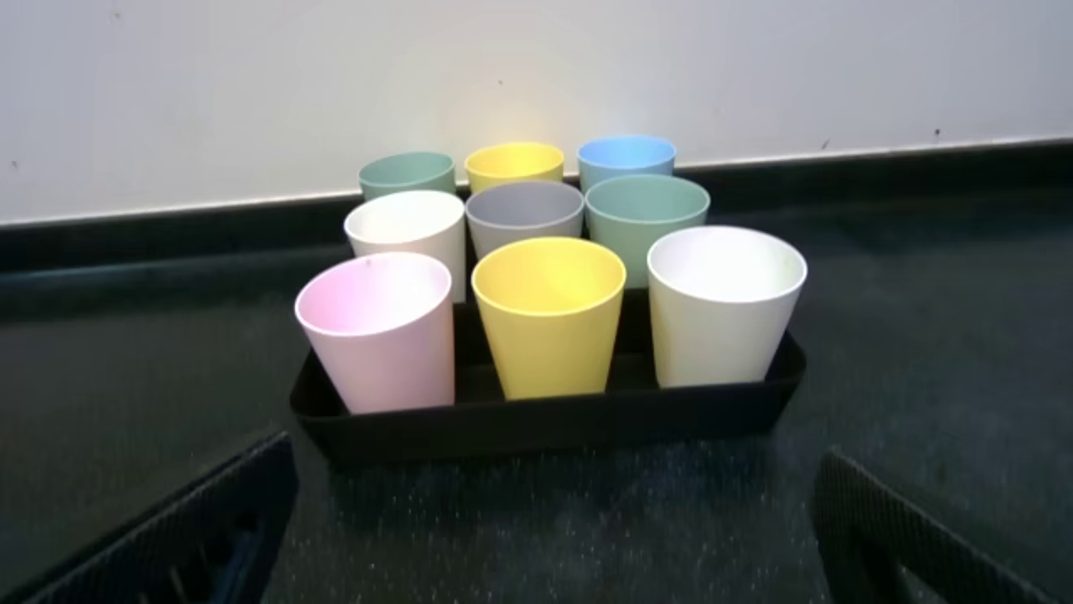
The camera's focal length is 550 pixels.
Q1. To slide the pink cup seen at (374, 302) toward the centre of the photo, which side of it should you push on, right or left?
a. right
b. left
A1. b

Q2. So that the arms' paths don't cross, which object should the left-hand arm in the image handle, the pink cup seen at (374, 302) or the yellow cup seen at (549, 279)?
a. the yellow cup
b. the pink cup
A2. b

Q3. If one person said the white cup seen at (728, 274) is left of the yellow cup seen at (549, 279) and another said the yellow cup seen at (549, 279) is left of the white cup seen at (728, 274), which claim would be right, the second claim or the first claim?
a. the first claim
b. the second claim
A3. b

